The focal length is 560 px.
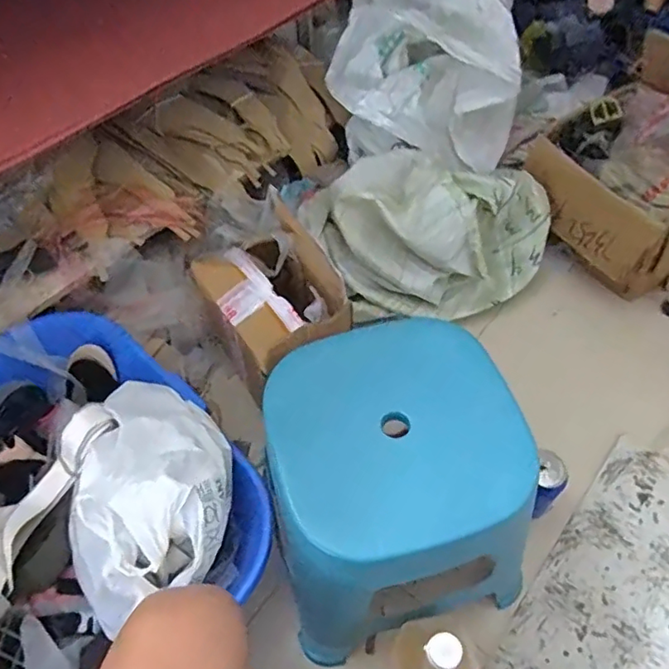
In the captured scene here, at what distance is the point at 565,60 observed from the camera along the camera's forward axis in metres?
1.367

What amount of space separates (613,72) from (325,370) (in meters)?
1.205

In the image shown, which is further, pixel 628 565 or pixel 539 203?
pixel 539 203

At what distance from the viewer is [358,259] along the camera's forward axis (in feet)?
3.116

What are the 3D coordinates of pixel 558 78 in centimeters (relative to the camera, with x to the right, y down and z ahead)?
(55.2, -62.9, 139.4)

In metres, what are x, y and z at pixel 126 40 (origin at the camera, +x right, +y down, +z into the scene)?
(-0.390, -0.550, 1.090)

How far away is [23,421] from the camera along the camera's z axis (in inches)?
31.03

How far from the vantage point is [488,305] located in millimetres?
1011

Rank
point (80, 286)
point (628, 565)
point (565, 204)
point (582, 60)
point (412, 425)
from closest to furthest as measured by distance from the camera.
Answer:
point (412, 425), point (628, 565), point (80, 286), point (565, 204), point (582, 60)

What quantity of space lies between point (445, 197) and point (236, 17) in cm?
58.8

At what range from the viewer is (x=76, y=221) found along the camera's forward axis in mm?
906

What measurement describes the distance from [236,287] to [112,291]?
25.3cm

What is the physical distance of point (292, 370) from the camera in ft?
1.955

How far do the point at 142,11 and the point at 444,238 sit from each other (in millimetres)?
698

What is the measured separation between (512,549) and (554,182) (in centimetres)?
68.1

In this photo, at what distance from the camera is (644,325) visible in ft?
3.242

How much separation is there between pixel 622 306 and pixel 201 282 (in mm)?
749

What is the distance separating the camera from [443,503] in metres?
0.524

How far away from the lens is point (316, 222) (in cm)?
97.1

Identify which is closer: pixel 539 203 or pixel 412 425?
pixel 412 425

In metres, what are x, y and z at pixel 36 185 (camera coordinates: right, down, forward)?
(-0.457, -0.226, 0.883)

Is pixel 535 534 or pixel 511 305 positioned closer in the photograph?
pixel 535 534

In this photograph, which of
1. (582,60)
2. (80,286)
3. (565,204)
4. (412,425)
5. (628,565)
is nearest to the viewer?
(412,425)
